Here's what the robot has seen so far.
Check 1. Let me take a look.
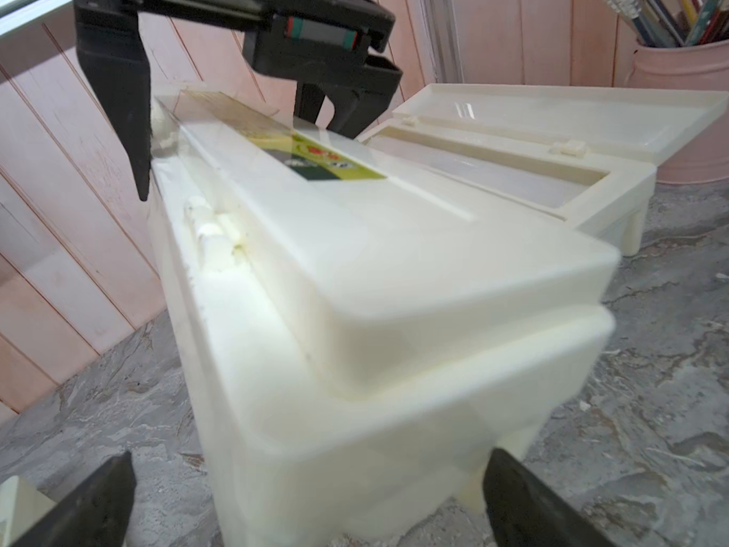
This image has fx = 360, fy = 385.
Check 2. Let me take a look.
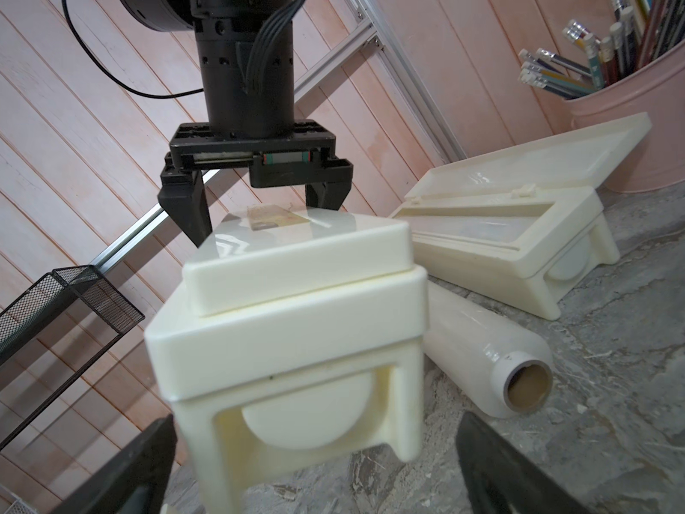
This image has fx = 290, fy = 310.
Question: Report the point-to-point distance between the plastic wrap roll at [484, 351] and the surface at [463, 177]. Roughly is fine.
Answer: Roughly 284 millimetres

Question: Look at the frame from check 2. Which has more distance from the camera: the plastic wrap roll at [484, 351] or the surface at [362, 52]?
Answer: The surface at [362, 52]

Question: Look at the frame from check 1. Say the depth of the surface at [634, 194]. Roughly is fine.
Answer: Roughly 282 millimetres

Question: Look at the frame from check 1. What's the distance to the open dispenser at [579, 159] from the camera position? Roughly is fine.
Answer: Roughly 314 millimetres

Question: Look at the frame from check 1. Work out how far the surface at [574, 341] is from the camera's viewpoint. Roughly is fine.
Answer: Roughly 82 millimetres

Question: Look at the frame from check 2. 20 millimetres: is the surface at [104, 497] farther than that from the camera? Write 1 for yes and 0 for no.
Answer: 1

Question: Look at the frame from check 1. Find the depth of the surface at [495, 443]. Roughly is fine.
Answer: Roughly 92 millimetres

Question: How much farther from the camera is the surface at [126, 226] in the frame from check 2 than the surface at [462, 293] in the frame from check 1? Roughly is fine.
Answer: 469 millimetres

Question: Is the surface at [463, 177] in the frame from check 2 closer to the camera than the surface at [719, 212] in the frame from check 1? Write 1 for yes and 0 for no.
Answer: 0

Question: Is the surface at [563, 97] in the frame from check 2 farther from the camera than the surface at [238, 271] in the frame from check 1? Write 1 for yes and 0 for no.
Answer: 1

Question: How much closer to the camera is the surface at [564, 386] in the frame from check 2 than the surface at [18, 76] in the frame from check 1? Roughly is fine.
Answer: 129 millimetres

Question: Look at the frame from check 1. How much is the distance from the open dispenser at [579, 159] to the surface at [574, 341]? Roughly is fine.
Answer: Roughly 281 millimetres

